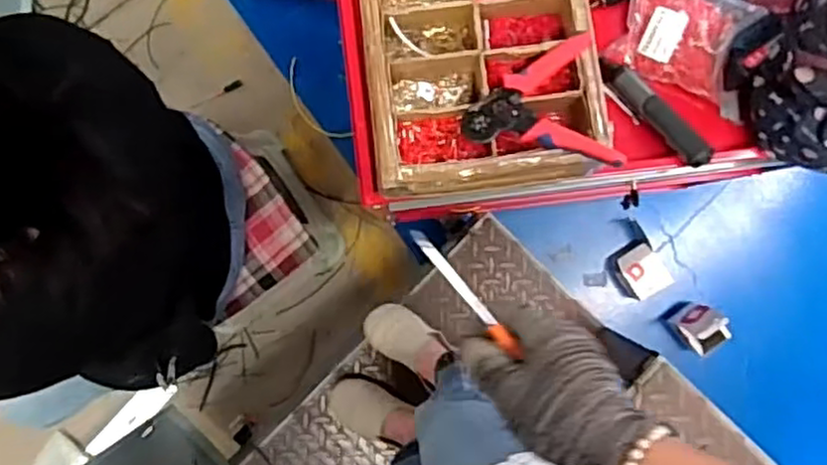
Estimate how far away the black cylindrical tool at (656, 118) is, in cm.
87.4
